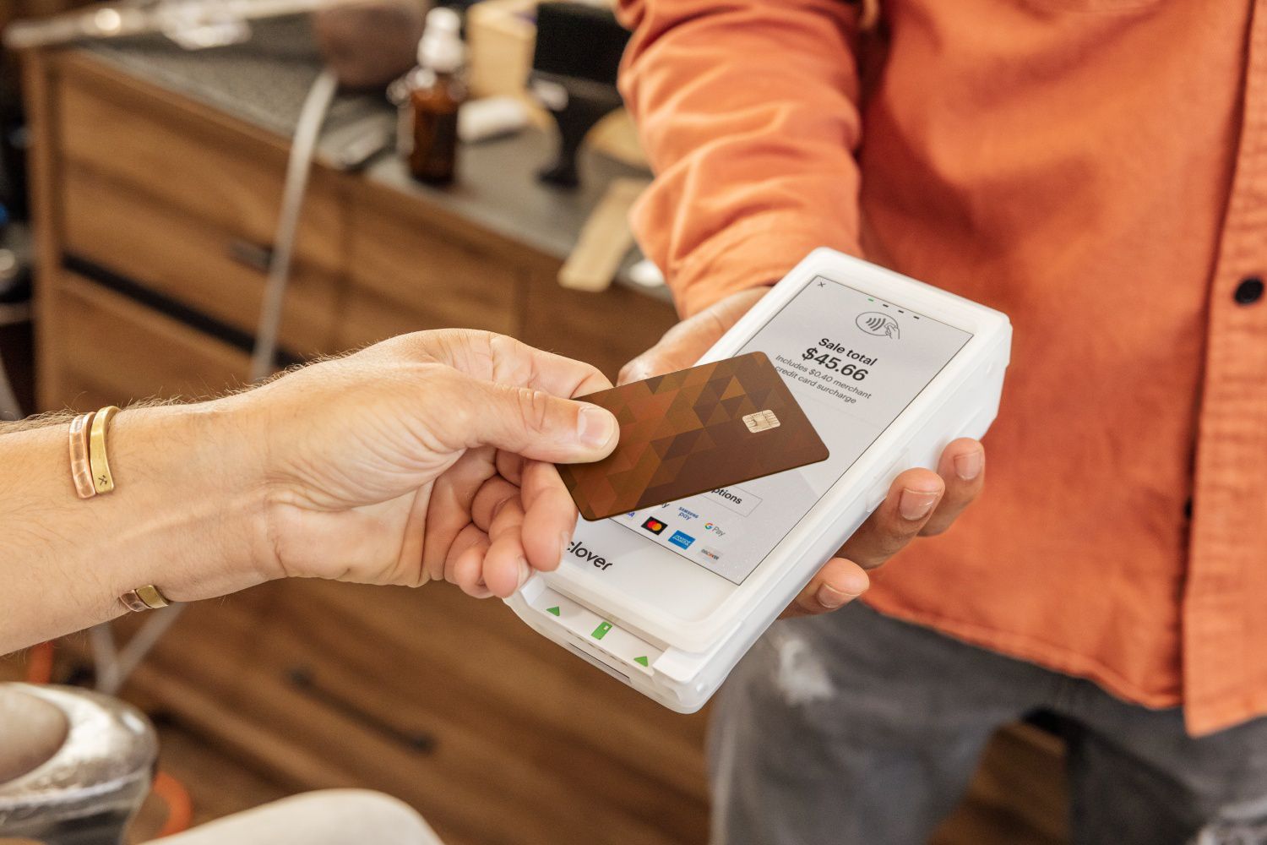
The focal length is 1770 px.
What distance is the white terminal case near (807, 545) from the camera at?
From where the picture was taken, the white terminal case near (807, 545) is about 590mm away.

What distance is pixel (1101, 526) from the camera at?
From where the picture was taken, pixel (1101, 526) is about 704mm away.

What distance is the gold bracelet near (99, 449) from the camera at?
From where the picture was taken, the gold bracelet near (99, 449) is about 609mm away.

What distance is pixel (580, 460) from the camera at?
From where the picture was taken, pixel (580, 460) is about 594mm away.

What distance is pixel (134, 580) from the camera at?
From where the picture was taken, pixel (134, 580) is about 617mm away.

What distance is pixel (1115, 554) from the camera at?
From where the picture was taken, pixel (1115, 554) is about 705mm away.

